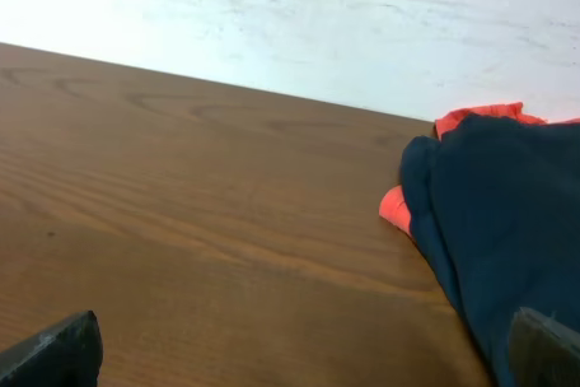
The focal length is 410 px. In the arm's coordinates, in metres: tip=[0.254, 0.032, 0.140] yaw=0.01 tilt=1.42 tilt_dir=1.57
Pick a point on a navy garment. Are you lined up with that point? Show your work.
Navy garment: at (571, 232)
Spot straight below the gripper: below the picture
Gap right in the picture ~ 0.205 m
Gap up in the picture ~ 0.178 m
Picture right, in the arm's axes = (cos(yaw), sin(yaw)) = (cos(0.01), sin(0.01)) = (1.000, 0.010)
Picture up, in the arm's axes = (-sin(yaw), cos(yaw)) = (-0.010, 1.000)
Move = gap right * picture right + gap up * picture up = 0.205 * (1.000, 0.010) + 0.178 * (-0.010, 1.000) = (0.203, 0.180) m
Target = tip + move = (0.254, 0.032) + (0.203, 0.180) = (0.457, 0.212) m
Length of the move = sqrt(0.203**2 + 0.180**2) = 0.271 m
Lined up (within 0.02 m)? 0.271 >= 0.02, so no
